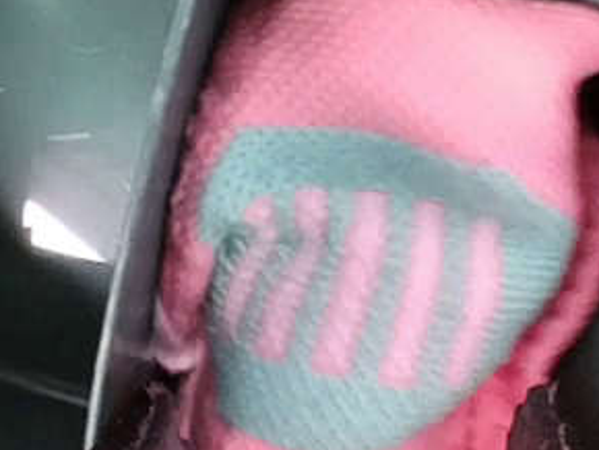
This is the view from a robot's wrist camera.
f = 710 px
So how far away from us is the surface at (7, 347) in this picture? Reply in plain English.
The range from the camera to the surface at (7, 347) is 0.148 m.
Guess how far the surface at (457, 221) is from the lens. Reply in plain English.
From the lens, the surface at (457, 221) is about 0.078 m away.
Compare the depth of the surface at (129, 21) and the surface at (455, 345). Which is farther? Reply in plain English.
For the surface at (129, 21) versus the surface at (455, 345), the deeper object is the surface at (129, 21).
Depth to the surface at (246, 440), please. Reply in plain English.
The surface at (246, 440) appears at a camera distance of 0.081 m.
Give the depth of the surface at (401, 145) relative to the camera. Reply in plain English.
The range from the camera to the surface at (401, 145) is 0.078 m.
Tell me if the surface at (172, 422) is nearer to the camera than 0.036 m.
no
